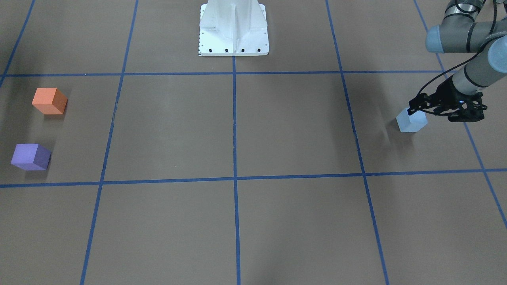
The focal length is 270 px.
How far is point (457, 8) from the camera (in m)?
0.718
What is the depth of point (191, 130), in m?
0.889
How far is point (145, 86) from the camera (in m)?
0.961
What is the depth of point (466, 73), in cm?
67.1
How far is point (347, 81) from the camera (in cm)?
101.3
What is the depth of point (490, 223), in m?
0.813
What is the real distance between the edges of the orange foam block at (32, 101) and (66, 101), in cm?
8.7
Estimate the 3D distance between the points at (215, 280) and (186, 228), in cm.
15.8
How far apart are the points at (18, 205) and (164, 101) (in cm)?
50.8
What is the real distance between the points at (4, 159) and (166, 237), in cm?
55.2
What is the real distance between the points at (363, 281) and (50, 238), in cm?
85.3
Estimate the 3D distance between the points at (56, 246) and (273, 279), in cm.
58.7
